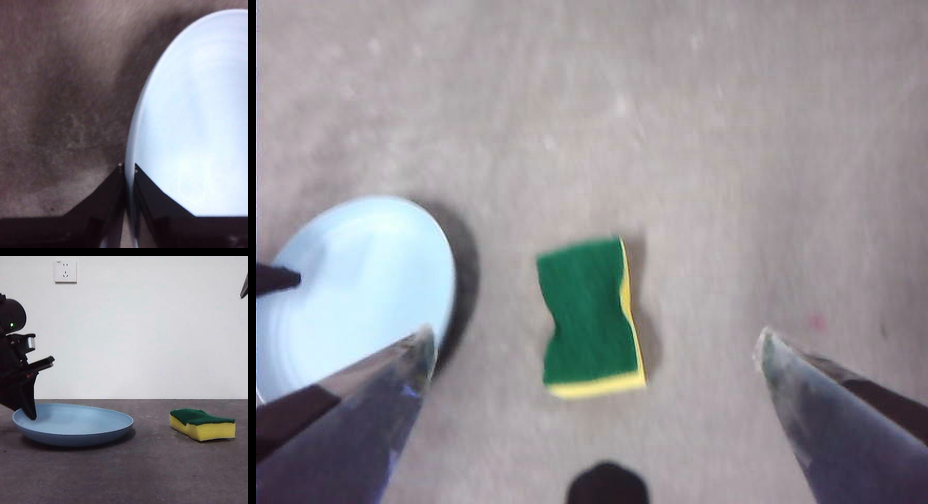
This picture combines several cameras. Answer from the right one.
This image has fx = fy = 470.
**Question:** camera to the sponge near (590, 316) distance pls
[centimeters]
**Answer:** Roughly 32 centimeters.

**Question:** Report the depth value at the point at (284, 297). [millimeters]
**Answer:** I'd say 450 millimeters.

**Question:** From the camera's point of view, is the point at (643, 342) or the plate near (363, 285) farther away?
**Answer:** The plate near (363, 285) is deeper.

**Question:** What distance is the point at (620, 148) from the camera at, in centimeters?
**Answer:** Somewhere near 41 centimeters.

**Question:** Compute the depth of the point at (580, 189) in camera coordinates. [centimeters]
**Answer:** Depth: 41 centimeters.

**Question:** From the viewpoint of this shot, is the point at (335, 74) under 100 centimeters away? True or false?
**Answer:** True.

